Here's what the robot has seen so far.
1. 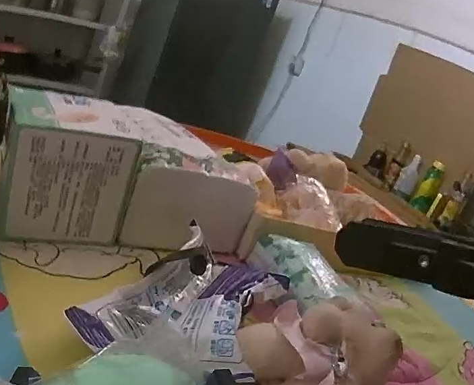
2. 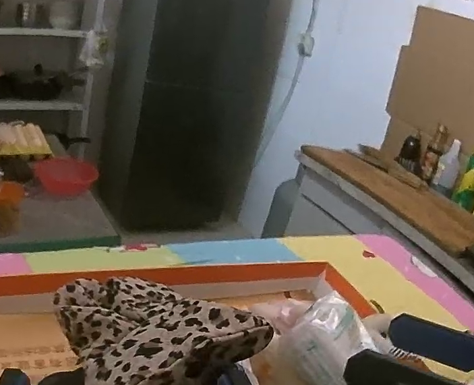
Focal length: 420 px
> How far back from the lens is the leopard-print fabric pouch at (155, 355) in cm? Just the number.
14.1
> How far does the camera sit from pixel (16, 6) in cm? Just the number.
169.8
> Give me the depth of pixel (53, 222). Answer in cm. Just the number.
89.9
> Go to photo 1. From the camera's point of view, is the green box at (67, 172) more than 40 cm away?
no
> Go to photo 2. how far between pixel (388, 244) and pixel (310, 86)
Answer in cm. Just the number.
155.2
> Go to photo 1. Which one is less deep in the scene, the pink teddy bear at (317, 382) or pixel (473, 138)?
pink teddy bear at (317, 382)
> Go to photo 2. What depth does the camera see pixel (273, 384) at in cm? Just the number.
19.1
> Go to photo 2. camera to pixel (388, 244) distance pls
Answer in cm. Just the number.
54.2
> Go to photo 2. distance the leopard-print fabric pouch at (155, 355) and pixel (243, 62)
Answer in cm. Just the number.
196.4
